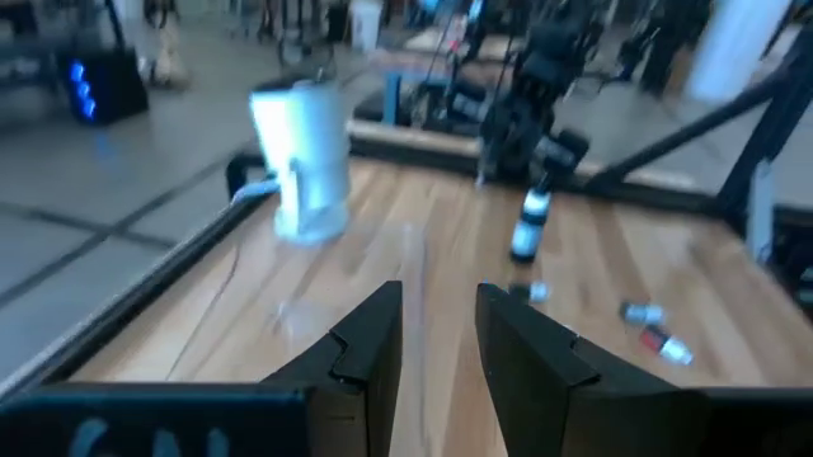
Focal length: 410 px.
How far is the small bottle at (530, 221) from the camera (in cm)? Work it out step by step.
Real size ≈ 11.1 cm
Edge pixels: (520, 261), (542, 178)
Apparent size = √((542 − 520)² + (261 − 178)²) = 86 px
Depth = focal length × real size / apparent size = 410 × 11.1 / 86 = 52.9 cm
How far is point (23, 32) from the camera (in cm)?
292.7
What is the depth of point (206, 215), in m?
2.11
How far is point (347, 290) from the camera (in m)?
0.48
